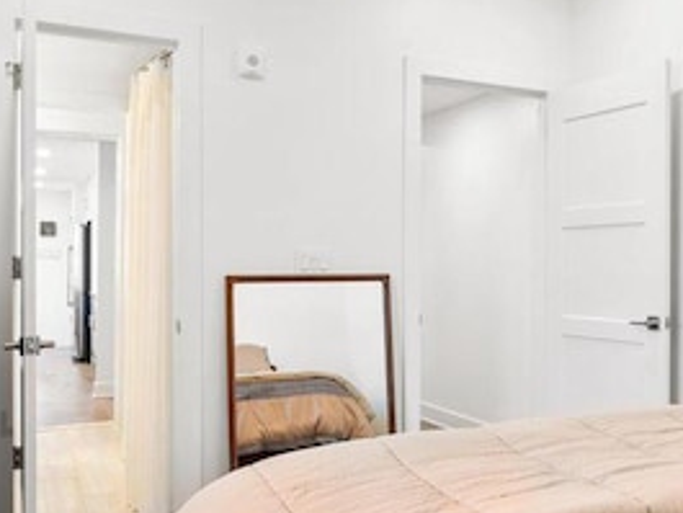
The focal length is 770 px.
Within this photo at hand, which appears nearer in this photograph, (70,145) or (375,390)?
(375,390)

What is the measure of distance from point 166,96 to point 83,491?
81.7 inches

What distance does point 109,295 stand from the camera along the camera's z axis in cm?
707

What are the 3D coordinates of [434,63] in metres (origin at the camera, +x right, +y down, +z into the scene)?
(0.47, -0.93, 3.68)

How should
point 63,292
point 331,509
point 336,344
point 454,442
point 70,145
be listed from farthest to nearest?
point 63,292
point 70,145
point 336,344
point 454,442
point 331,509

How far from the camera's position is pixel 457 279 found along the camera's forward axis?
5.36 meters

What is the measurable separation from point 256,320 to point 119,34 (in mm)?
1273

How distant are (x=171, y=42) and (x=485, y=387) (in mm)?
2918

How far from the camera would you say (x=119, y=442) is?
17.1 feet

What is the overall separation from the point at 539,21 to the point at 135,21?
6.60 ft

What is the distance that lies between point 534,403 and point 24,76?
9.69 feet

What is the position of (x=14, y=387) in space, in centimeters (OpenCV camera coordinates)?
(-112, 46, 285)

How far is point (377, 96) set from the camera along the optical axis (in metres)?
3.60

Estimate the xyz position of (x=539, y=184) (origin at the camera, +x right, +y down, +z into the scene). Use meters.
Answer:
(1.09, -0.39, 4.05)

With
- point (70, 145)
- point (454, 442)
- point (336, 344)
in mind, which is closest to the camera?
point (454, 442)

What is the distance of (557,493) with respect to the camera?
4.80 ft

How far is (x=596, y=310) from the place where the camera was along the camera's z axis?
3.50 m

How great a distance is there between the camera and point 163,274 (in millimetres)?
3371

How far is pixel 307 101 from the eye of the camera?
3482mm

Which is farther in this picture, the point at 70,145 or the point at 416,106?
the point at 70,145

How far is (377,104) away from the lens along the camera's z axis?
11.8 feet

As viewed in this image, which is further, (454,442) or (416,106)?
(416,106)

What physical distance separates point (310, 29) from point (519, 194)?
1775 millimetres
